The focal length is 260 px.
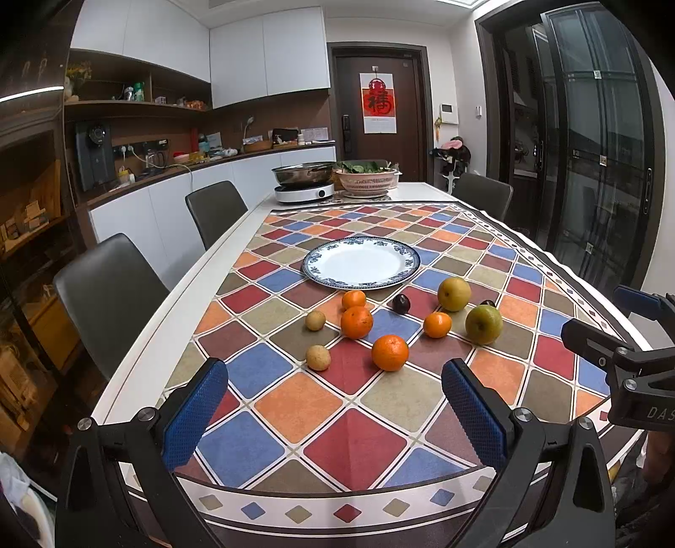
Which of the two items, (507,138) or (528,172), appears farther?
(528,172)

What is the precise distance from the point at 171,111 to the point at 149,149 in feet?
1.278

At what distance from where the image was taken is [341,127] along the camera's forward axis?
85.94 inches

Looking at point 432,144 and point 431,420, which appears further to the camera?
point 432,144

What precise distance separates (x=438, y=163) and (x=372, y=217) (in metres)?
1.976

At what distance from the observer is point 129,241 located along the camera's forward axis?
695mm

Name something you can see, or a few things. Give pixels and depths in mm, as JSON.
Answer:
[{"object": "small tan fruit", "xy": [317, 357], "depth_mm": 269}, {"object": "steel pan", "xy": [303, 175], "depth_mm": 924}, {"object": "yellow pear", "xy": [454, 294], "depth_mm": 323}, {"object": "green pear", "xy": [484, 323], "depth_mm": 265}]

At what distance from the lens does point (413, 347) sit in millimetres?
296

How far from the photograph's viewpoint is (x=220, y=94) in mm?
1590

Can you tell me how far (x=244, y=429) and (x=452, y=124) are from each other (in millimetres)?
2798

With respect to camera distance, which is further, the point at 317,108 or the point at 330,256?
the point at 317,108

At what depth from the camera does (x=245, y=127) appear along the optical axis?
198.8 centimetres

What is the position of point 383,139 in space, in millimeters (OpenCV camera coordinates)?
(490, -1485, 2282)

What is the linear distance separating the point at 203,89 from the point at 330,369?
250.6cm

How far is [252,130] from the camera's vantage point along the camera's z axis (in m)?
2.017

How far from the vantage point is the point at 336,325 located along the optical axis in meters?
0.345

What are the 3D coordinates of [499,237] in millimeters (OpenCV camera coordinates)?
(440, -130, 583)

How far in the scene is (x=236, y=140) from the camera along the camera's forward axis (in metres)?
2.045
